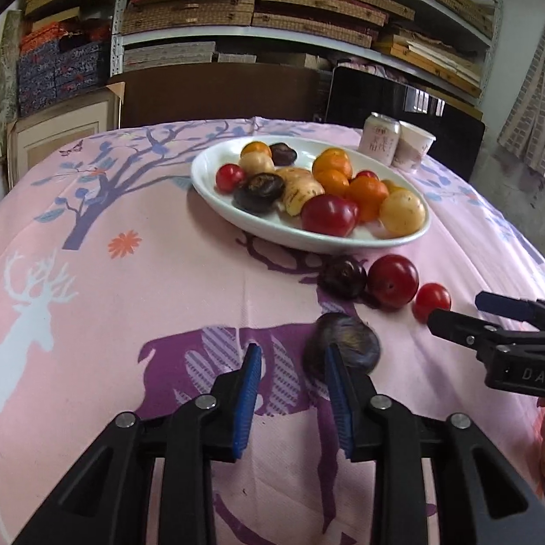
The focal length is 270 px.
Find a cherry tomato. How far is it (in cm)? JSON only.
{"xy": [431, 301], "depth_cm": 17.8}
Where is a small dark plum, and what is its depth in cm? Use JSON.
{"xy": [342, 283], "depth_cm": 17.6}
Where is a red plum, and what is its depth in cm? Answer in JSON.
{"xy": [393, 280], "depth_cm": 17.2}
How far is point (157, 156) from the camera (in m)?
0.316
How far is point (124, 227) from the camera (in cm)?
20.6
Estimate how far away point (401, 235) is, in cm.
22.1
